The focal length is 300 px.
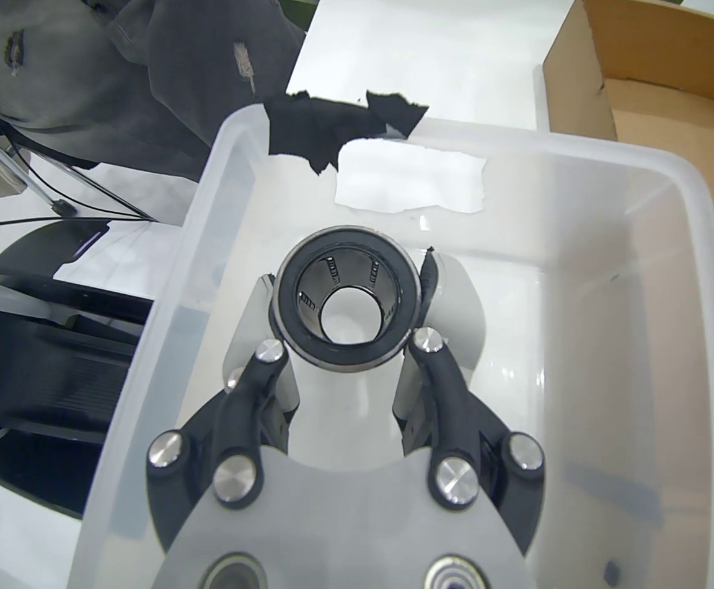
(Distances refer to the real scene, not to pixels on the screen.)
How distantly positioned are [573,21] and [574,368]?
0.24m

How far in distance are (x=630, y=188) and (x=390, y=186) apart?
107 millimetres

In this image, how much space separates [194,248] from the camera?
0.356ft

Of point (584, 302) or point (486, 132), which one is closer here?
point (486, 132)

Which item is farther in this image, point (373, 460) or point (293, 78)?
point (293, 78)

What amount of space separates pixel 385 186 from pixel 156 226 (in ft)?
1.67

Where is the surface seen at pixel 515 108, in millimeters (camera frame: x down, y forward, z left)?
(-157, 231, -133)

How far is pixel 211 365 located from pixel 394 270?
14.5cm

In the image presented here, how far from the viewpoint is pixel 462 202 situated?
150 millimetres

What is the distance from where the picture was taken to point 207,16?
0.906 ft

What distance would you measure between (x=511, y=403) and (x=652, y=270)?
10.3 centimetres

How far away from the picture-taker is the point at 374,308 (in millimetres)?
196

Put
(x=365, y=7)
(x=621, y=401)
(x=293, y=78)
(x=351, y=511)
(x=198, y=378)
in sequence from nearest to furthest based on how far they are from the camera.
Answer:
(x=351, y=511)
(x=621, y=401)
(x=198, y=378)
(x=293, y=78)
(x=365, y=7)

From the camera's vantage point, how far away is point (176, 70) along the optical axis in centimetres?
31.0

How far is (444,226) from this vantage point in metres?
0.18

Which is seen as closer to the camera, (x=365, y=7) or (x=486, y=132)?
(x=486, y=132)

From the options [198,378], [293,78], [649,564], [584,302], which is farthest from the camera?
[293,78]

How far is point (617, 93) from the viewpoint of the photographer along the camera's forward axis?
224 mm

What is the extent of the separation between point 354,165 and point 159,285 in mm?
438

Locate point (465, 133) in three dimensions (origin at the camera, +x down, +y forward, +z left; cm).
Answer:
(-6.4, 11.2, -4.3)

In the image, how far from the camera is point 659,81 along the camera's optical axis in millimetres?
220

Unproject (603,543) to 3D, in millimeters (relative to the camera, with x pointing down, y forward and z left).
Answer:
(105, 116, -103)

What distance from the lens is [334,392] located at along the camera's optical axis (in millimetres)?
185
